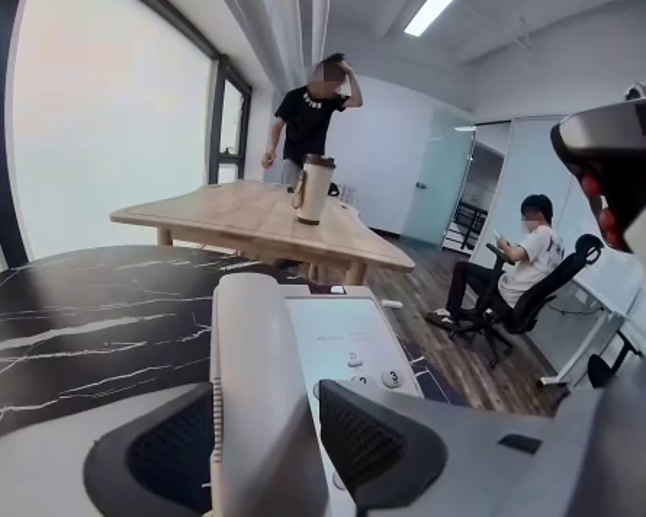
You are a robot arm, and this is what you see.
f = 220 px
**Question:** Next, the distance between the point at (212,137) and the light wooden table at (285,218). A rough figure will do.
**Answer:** 5 feet.

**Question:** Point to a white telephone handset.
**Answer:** (260,442)

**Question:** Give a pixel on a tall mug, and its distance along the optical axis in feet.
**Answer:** (312,188), 2 feet

